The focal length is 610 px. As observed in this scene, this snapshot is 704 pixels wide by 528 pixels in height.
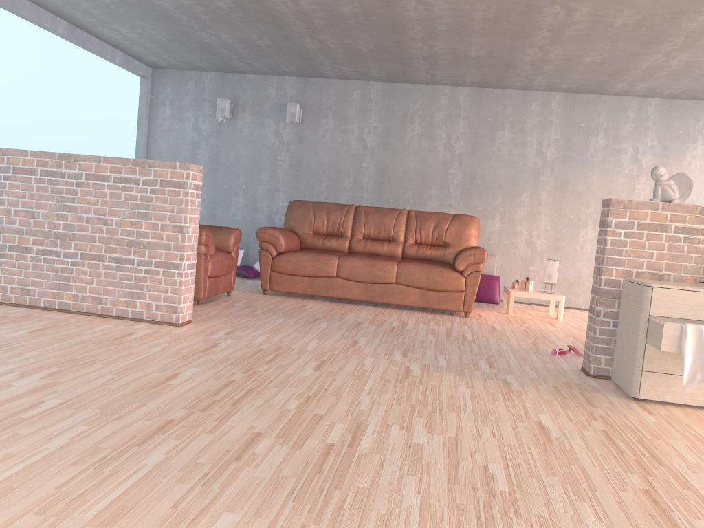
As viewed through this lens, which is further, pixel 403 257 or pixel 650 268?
pixel 403 257

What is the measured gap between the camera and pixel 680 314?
10.1ft

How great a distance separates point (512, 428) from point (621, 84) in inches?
202

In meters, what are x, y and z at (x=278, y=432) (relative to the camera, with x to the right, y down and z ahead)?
(-0.27, 0.61, 2.22)

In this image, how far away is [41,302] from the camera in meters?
4.10

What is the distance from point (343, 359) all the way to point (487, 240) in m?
4.17

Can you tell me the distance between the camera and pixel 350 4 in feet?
15.7

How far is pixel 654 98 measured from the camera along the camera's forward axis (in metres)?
6.85

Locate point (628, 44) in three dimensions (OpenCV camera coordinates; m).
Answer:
(2.31, -1.84, 5.11)

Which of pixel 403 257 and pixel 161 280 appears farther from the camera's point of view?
pixel 403 257

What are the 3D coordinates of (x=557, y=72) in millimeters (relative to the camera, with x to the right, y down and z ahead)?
(2078, -1939, 6174)

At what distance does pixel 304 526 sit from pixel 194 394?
3.75 ft

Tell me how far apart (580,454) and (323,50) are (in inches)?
195

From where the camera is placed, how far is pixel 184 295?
400cm

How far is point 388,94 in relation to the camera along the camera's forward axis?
7.29m

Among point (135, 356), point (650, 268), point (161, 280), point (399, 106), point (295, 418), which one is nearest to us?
point (295, 418)

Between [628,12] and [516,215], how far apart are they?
302 centimetres

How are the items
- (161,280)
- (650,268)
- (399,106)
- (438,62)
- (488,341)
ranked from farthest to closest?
(399,106) > (438,62) > (488,341) > (161,280) > (650,268)

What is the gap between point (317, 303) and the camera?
221 inches

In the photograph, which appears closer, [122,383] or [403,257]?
[122,383]

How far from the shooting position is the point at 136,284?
13.1 feet

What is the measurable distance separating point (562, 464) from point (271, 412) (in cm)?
110

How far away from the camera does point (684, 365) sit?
2.86 meters
